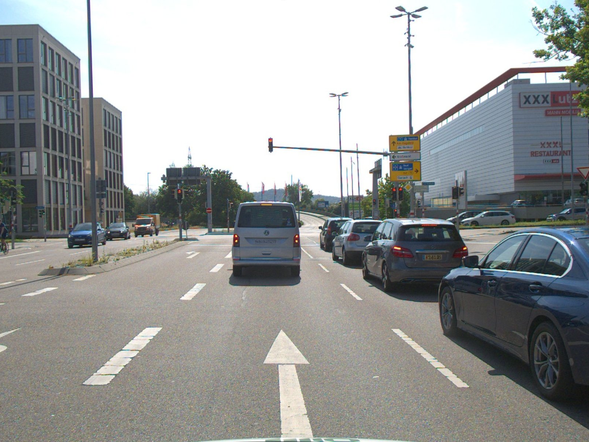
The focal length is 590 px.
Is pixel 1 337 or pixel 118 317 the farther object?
pixel 118 317

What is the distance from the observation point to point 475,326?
7.18 metres

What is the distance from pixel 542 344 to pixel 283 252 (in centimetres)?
1050

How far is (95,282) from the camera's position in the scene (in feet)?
47.8

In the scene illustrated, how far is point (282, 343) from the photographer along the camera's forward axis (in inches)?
293

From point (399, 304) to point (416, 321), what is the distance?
5.94ft

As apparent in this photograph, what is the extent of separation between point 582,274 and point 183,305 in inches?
283

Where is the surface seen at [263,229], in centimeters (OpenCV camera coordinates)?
(-81, 22, 1562)

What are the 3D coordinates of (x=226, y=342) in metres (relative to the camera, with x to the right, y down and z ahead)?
(-0.84, 1.44, 7.39)

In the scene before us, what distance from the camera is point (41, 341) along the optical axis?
7.25m

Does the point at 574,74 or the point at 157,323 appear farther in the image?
the point at 574,74

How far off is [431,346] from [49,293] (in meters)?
8.44

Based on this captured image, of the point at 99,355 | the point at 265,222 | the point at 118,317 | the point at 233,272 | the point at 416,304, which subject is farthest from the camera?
the point at 233,272

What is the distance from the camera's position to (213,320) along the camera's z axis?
9.09 metres

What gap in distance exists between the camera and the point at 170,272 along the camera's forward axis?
17404 mm

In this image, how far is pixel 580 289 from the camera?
16.5 ft

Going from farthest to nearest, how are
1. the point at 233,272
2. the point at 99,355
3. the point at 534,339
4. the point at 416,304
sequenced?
the point at 233,272
the point at 416,304
the point at 99,355
the point at 534,339

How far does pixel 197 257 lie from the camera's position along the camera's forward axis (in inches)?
957

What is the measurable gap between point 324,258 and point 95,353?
56.1 ft

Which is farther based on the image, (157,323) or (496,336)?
(157,323)

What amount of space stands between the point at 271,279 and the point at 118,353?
883cm

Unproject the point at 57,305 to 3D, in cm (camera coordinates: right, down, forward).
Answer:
(-427, 145, 1061)

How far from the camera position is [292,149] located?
3800 centimetres
